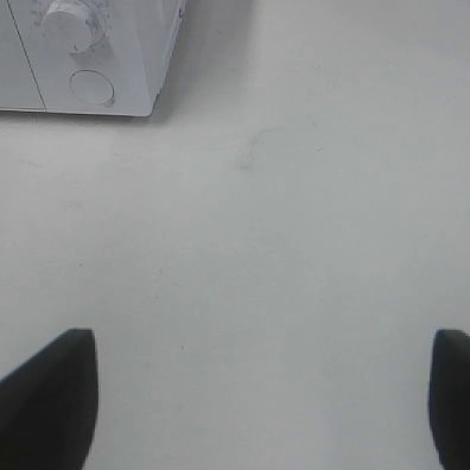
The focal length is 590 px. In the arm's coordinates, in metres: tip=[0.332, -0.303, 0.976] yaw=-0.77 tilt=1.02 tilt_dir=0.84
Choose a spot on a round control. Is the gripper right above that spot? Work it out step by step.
Round control: at (71, 21)
Where the gripper would land: below the picture
Offset right in the picture ≈ -0.145 m
Offset up in the picture ≈ 0.330 m
Picture right, in the arm's axes = (cos(yaw), sin(yaw)) = (cos(-0.77), sin(-0.77)) = (0.718, -0.696)
Picture up, in the arm's axes = (-sin(yaw), cos(yaw)) = (0.696, 0.718)
Move = offset right × picture right + offset up × picture up = -0.145 × (0.718, -0.696) + 0.330 × (0.696, 0.718) = (0.126, 0.338) m
New position = tip + move = (0.332, -0.303) + (0.126, 0.338) = (0.458, 0.035) m
Distance to move = √(0.126² + 0.338²) = 0.361 m
Lined up (within 0.02 m)? 0.361 ≥ 0.02, so no
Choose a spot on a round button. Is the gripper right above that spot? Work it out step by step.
Round button: at (93, 89)
Where the gripper would land: below the picture
Offset right in the picture ≈ -0.151 m
Offset up in the picture ≈ 0.342 m
Picture right, in the arm's axes = (cos(yaw), sin(yaw)) = (cos(-0.77), sin(-0.77)) = (0.718, -0.696)
Picture up, in the arm's axes = (-sin(yaw), cos(yaw)) = (0.696, 0.718)
Move = offset right × picture right + offset up × picture up = -0.151 × (0.718, -0.696) + 0.342 × (0.696, 0.718) = (0.130, 0.351) m
New position = tip + move = (0.332, -0.303) + (0.130, 0.351) = (0.462, 0.048) m
Distance to move = √(0.130² + 0.351²) = 0.374 m
Lined up (within 0.02 m)? 0.374 ≥ 0.02, so no
